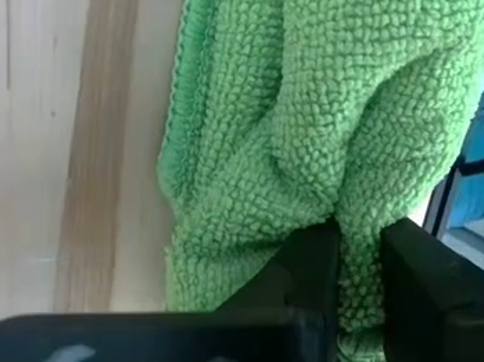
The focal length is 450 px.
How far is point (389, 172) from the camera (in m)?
0.087
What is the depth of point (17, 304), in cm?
8.1
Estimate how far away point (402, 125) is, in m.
0.085
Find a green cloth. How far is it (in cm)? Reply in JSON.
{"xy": [340, 29], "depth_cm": 8.0}
